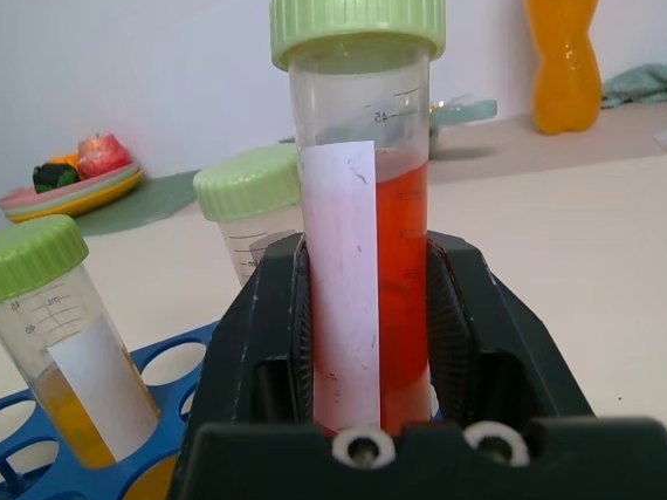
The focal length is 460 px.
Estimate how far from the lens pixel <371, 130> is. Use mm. 78
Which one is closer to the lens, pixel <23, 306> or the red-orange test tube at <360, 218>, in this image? red-orange test tube at <360, 218>
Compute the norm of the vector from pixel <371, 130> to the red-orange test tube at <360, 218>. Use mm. 15
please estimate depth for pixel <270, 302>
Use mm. 72
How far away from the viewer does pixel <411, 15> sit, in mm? 73
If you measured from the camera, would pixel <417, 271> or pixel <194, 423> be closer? pixel <194, 423>
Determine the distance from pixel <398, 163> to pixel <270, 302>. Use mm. 32
